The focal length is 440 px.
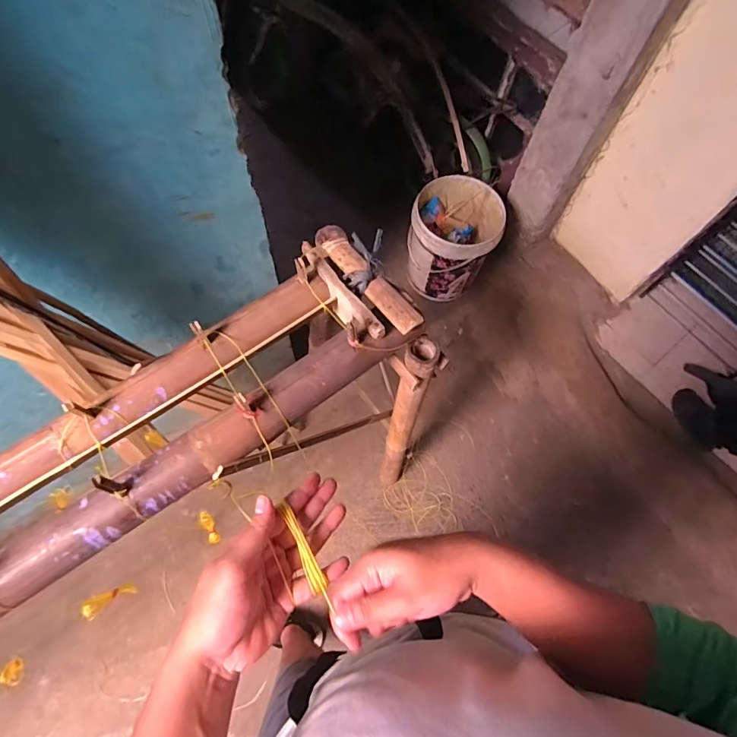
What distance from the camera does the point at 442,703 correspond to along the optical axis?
11.96 inches

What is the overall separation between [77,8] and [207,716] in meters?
0.695

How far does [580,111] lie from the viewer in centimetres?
122.7

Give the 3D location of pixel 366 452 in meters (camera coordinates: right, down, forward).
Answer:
(-0.006, 0.282, 1.490)

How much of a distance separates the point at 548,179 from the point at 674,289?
0.743 meters

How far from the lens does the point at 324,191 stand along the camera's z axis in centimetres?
191.2

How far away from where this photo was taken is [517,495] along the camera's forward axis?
1519mm

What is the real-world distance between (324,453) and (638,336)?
126.9cm

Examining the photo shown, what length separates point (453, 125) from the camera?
151.2cm

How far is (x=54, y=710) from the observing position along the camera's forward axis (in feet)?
4.002

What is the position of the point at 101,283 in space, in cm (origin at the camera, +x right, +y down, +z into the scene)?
(-48.2, -15.3, 79.9)

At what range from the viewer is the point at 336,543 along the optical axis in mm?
1424

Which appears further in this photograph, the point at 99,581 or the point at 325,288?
the point at 99,581

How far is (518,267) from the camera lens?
67.26 inches

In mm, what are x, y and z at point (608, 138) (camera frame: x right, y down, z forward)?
(752, -719, 1385)

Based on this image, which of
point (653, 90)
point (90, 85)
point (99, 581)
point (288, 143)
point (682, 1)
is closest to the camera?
point (90, 85)

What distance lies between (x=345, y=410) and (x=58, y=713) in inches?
45.72

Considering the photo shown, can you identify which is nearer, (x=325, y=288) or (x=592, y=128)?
(x=325, y=288)

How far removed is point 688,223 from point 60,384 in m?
1.704

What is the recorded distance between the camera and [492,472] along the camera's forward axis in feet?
5.039

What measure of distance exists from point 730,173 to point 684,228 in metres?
0.220

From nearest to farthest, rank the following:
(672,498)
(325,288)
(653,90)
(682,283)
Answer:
(325,288), (653,90), (672,498), (682,283)
